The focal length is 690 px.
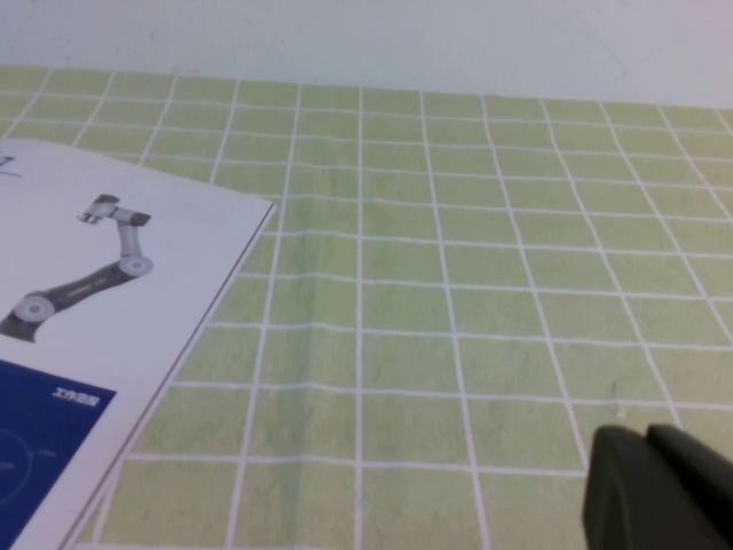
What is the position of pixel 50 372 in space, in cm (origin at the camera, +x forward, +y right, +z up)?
(31.0, -13.9, -3.7)

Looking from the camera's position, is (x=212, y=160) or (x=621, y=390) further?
(x=212, y=160)

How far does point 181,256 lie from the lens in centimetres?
38.1

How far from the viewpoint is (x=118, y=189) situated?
1.395 feet

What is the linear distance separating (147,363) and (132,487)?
6.4 cm

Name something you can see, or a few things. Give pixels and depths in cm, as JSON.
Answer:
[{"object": "book", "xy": [93, 332], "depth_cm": 33.1}, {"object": "cloth", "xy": [481, 288], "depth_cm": 38.2}]

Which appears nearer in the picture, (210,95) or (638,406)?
(638,406)

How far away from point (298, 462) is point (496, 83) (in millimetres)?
389

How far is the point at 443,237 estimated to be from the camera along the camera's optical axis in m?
0.42

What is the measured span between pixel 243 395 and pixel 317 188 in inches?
7.04

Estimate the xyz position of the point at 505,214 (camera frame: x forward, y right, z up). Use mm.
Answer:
(440, 89, 48)

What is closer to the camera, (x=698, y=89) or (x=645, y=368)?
(x=645, y=368)

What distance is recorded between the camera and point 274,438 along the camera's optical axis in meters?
0.29

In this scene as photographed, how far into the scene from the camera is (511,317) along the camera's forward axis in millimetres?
365

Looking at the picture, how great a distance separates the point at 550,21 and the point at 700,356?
0.977 feet

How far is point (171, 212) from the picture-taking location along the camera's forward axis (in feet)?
1.35

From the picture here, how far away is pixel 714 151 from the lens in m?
0.52

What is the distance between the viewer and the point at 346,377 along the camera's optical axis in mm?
324
